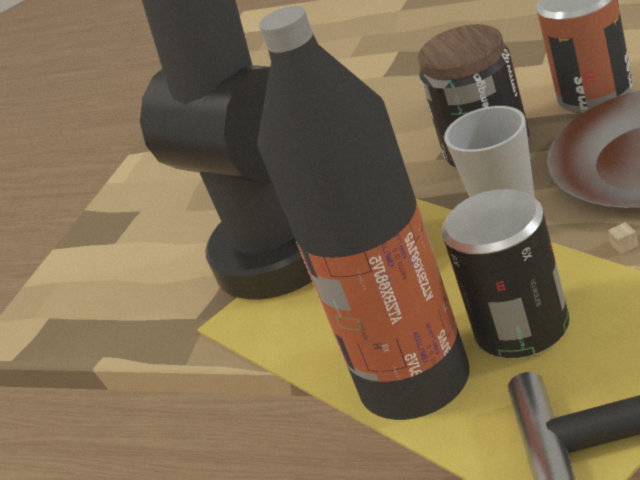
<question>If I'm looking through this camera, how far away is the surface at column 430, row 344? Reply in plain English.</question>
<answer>I'd estimate 0.804 m.</answer>
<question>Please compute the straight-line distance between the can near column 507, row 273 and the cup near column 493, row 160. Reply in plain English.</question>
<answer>I'd say 0.148 m.</answer>
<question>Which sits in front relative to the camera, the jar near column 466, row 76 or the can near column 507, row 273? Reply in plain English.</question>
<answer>The can sits closer.</answer>
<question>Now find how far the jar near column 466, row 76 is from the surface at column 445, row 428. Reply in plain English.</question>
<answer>~0.348 m</answer>
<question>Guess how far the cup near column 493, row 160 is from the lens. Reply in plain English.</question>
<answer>I'd estimate 0.918 m.</answer>
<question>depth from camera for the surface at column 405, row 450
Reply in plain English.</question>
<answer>That's 1.680 m.</answer>
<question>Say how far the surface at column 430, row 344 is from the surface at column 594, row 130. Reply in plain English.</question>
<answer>~0.349 m</answer>
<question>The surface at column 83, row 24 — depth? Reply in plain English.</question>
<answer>The depth is 3.623 m.</answer>
